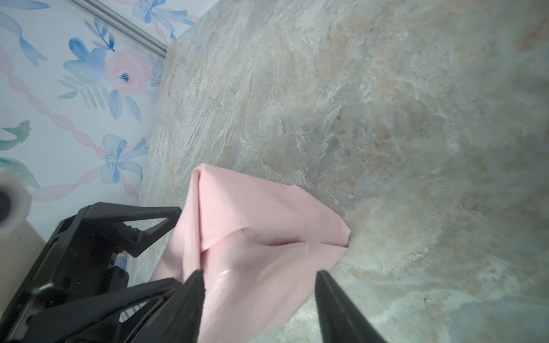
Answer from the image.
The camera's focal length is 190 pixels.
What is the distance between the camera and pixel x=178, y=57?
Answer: 0.564 m
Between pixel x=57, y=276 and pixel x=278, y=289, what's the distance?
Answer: 0.160 m
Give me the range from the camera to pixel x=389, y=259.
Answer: 0.168 m
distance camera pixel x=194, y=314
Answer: 0.080 m
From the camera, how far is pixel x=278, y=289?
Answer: 0.157 m
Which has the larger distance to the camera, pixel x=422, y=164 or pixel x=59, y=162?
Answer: pixel x=59, y=162
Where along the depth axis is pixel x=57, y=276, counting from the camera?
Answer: 0.134 m
